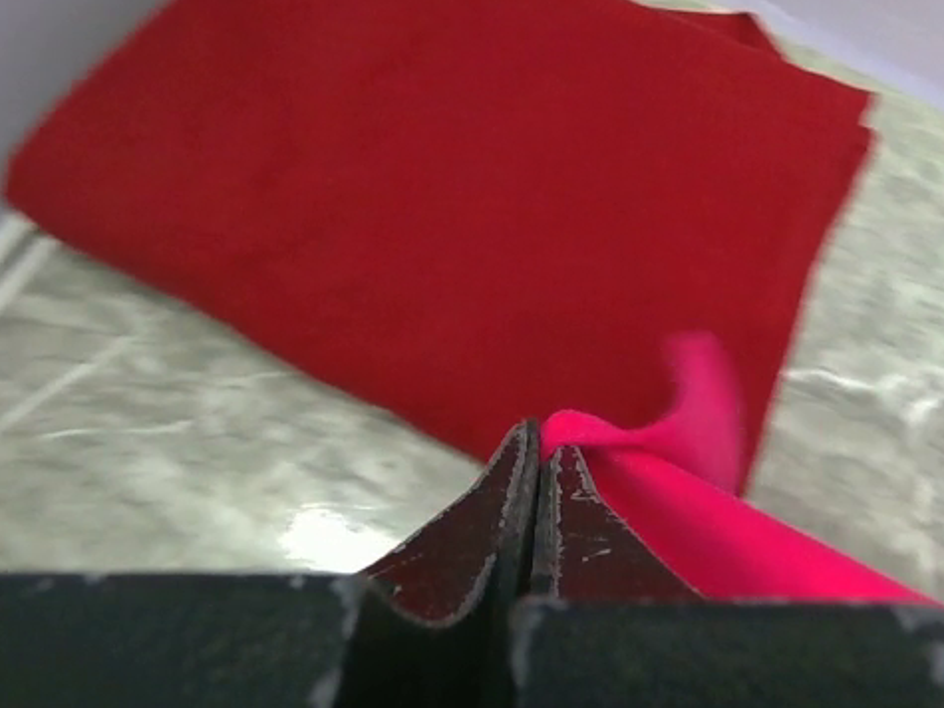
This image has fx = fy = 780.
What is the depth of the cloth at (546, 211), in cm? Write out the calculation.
Actual size ~ 26.4 cm
Opposite edges: (116, 52), (798, 305)
Size in the image = sqrt((798 - 116)**2 + (305 - 52)**2) = 727 px
Distance = focal length * actual size / size in the image = 780 * 26.4 / 727 = 28.3 cm
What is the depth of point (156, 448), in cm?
26.0
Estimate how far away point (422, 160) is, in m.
0.283
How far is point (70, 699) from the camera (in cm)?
3.1
